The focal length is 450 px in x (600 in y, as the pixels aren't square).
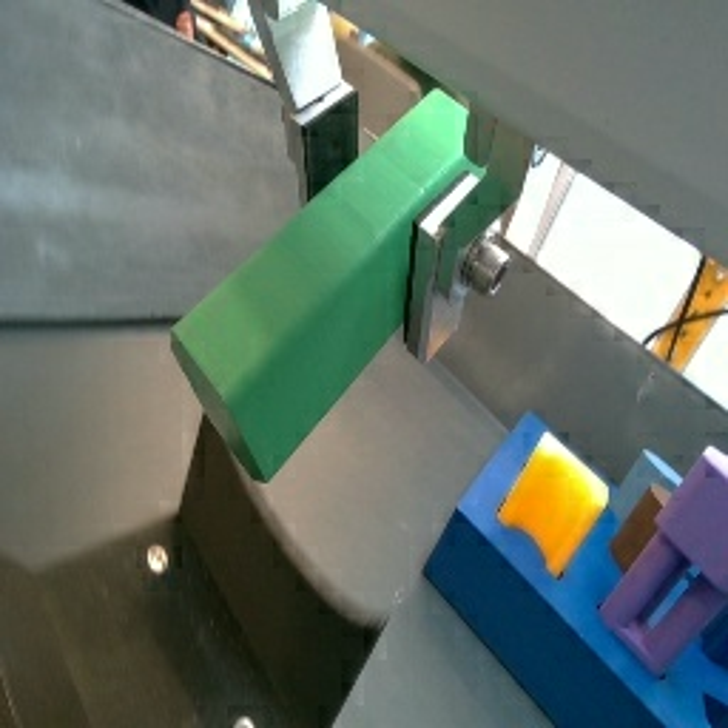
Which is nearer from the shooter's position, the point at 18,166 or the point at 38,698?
the point at 38,698

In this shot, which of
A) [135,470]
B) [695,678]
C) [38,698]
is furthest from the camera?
[695,678]

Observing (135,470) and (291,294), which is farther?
(135,470)

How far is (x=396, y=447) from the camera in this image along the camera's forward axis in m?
0.412

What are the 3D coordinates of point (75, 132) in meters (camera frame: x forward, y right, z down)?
(0.334, -0.214, -0.132)

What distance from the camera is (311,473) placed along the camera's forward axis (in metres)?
0.334

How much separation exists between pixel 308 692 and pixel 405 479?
0.205 m

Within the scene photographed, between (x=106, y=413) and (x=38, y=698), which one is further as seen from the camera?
(x=106, y=413)

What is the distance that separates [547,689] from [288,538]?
0.632ft

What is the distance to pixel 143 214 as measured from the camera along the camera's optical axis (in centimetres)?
36.8

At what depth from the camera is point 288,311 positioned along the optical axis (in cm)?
10.5

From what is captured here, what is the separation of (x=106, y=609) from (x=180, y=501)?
0.057 m

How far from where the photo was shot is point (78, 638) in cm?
18.4

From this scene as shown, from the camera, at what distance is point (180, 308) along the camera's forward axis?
1.256ft

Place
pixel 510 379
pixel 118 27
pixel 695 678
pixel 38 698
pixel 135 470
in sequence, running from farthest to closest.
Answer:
1. pixel 510 379
2. pixel 118 27
3. pixel 695 678
4. pixel 135 470
5. pixel 38 698

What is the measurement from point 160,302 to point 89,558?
0.198 m

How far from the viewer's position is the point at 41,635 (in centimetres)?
17.2

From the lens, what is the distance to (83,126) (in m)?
0.339

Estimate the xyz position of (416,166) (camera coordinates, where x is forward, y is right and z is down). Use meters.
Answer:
(0.125, 0.017, -0.042)

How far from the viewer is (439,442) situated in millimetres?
457

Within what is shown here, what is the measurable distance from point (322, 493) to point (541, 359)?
340 millimetres

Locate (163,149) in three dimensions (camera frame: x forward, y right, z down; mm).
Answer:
(391, -171, -143)

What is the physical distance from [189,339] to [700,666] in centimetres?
37.0
